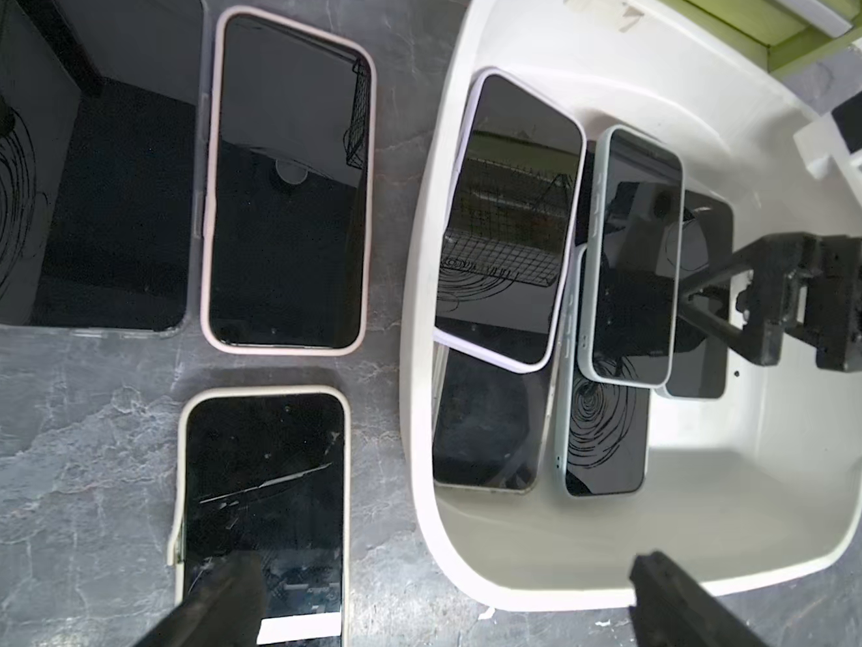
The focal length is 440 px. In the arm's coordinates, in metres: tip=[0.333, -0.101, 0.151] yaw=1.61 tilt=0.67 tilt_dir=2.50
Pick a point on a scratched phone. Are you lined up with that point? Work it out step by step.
Scratched phone: pixel (263, 458)
Going straight down, the gripper lands at: (322, 443)
Gap right in the image ≈ -0.026 m
Gap up in the image ≈ -0.004 m
Image right, in the arm's axes = (cos(yaw), sin(yaw)) = (cos(1.61), sin(1.61)) = (-0.039, 0.999)
Image up, in the arm's axes = (-sin(yaw), cos(yaw)) = (-0.999, -0.039)
Move = gap right · image right + gap up · image up = -0.026 · (-0.039, 0.999) + (-0.004) · (-0.999, -0.039) = (0.005, -0.026) m
New position = tip + move = (0.333, -0.101) + (0.005, -0.026) = (0.338, -0.127) m
Length of the move = √(0.005² + (-0.026)²) = 0.026 m
Lined up (within 0.02 m)? 0.026 ≥ 0.02, so no
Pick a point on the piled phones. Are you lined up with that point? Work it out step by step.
Piled phones: pixel (505, 220)
Going straight down, the gripper lands at: (322, 443)
Gap right in the image ≈ 0.091 m
Gap up in the image ≈ 0.107 m
Image right, in the arm's axes = (cos(yaw), sin(yaw)) = (cos(1.61), sin(1.61)) = (-0.039, 0.999)
Image up, in the arm's axes = (-sin(yaw), cos(yaw)) = (-0.999, -0.039)
Move = gap right · image right + gap up · image up = 0.091 · (-0.039, 0.999) + 0.107 · (-0.999, -0.039) = (-0.110, 0.087) m
New position = tip + move = (0.333, -0.101) + (-0.110, 0.087) = (0.223, -0.014) m
Length of the move = √((-0.110)² + 0.087²) = 0.140 m
Lined up (within 0.02 m)? 0.140 ≥ 0.02, so no
